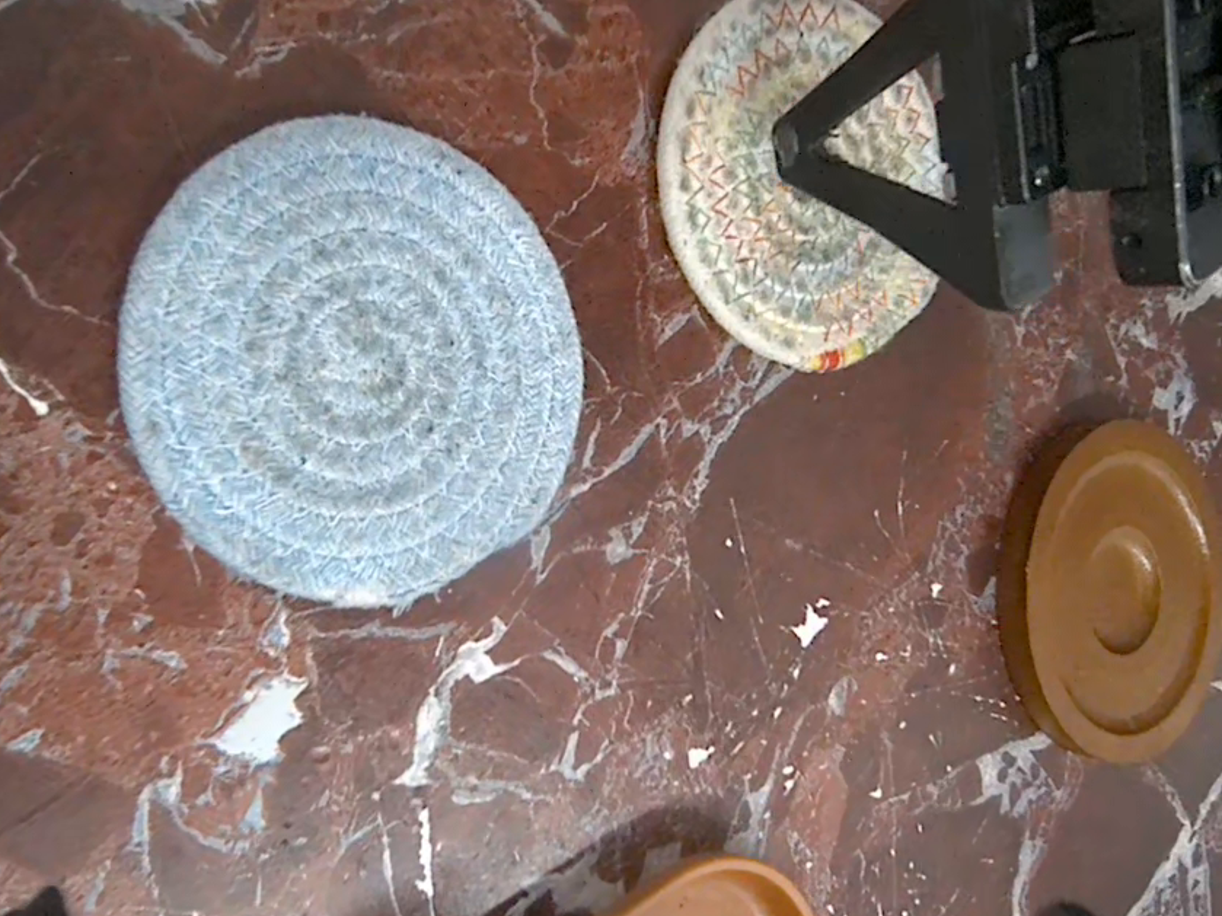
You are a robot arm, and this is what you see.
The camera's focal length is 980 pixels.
How wide should I open the fingers to get around the blue-grey woven coaster? Tell me briefly.
=> Width-wise, the blue-grey woven coaster comes in at 4.1 inches.
